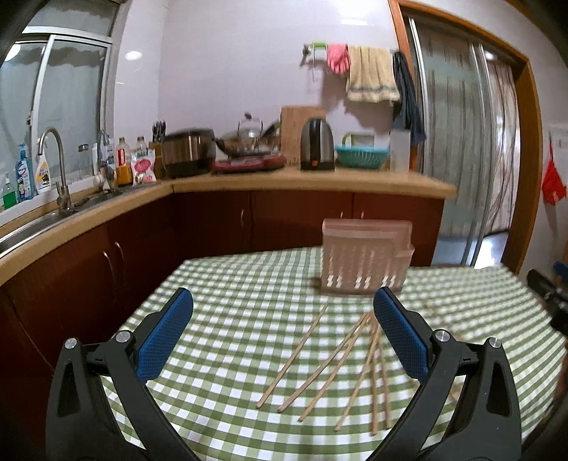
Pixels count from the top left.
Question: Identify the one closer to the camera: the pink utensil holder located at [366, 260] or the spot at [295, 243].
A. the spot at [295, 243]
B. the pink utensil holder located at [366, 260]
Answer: B

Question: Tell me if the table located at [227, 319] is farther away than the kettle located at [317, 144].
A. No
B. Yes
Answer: A

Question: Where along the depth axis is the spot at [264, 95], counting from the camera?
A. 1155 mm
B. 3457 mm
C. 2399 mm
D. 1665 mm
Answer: A

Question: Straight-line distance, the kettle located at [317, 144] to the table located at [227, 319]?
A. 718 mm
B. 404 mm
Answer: A

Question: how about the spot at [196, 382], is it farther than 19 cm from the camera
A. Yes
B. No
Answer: A

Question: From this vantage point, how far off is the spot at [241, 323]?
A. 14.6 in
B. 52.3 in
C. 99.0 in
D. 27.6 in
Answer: A

